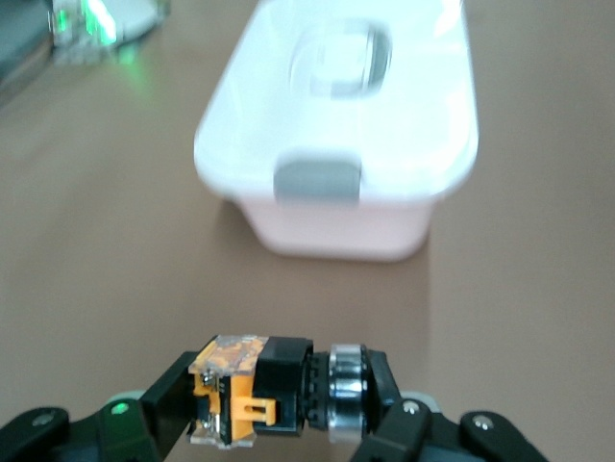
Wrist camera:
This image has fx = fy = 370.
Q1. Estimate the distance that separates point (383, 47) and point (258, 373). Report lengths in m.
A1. Looks like 0.350 meters.

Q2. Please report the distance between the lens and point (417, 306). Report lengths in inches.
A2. Estimated at 14.6 inches.

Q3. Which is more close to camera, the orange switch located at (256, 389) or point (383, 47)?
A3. Looks like the orange switch located at (256, 389).

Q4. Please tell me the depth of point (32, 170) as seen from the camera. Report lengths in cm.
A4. Looks like 58.2 centimeters.

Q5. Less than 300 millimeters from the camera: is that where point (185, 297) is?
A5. Nope.

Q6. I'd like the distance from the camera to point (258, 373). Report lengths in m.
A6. Maybe 0.133 meters.

